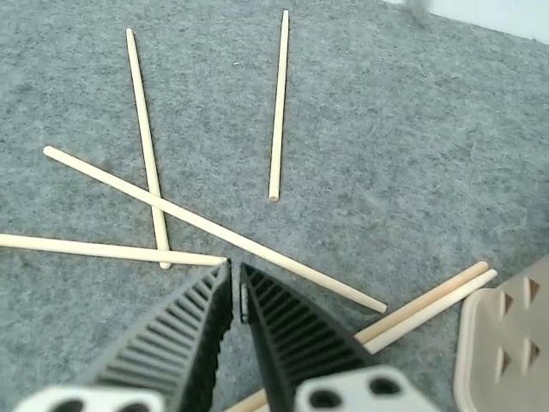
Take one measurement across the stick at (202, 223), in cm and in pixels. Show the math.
Real span ≈ 20.4 cm
Edge pixels: (43, 149), (385, 309)
Span in pixels = √((385 − 43)² + (309 − 149)²) = 378 px
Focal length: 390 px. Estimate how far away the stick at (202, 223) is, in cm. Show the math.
Depth = focal length × real span / span in pixels = 390 × 20.4 / 378 = 21.0 cm
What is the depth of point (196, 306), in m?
0.11
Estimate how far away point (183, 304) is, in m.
0.11
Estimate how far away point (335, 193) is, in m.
0.23
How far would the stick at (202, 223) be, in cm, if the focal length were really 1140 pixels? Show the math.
Depth = focal length × real span / span in pixels = 1140 × 20.4 / 378 = 61.5 cm
